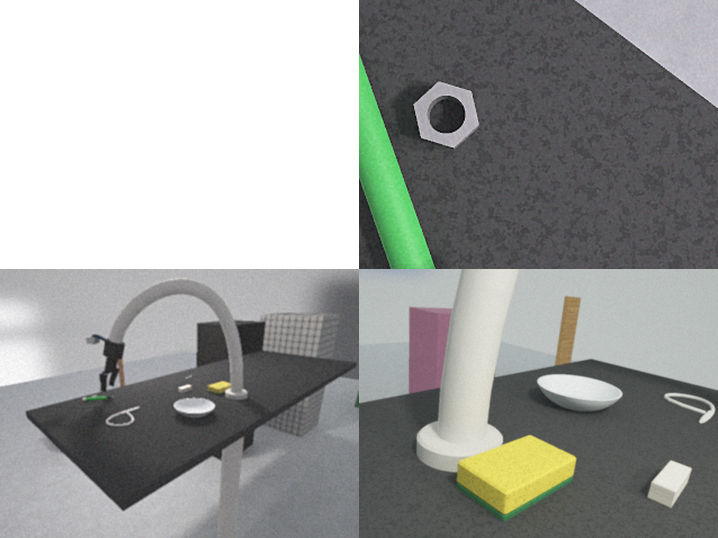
> what is distance between pixel 596,245 and the marker seen at 382,179
(a) 7.5 cm
(b) 11.2 cm
a
> I want to know how far the marker seen at 382,179 is from the camera.
(a) 20.2 cm
(b) 13.5 cm
a
> Estimate the distance between the camera and the nut seen at 436,97.
(a) 37.7 cm
(b) 20.8 cm
b
> Distance between pixel 572,220 and the nut seen at 436,97 please
(a) 6.1 cm
(b) 2.8 cm
a
> So how far away from us is pixel 571,42 in this picture?
(a) 37.7 cm
(b) 22.4 cm
b
> the depth at pixel 515,162?
(a) 22.0 cm
(b) 61.0 cm
(c) 36.6 cm
(d) 13.2 cm
a
> How far into the scene is pixel 361,244, counting from the camera?
(a) 46.4 cm
(b) 21.3 cm
b
> What is the distance between the camera and pixel 596,245?
(a) 22.0 cm
(b) 12.2 cm
(c) 39.7 cm
a
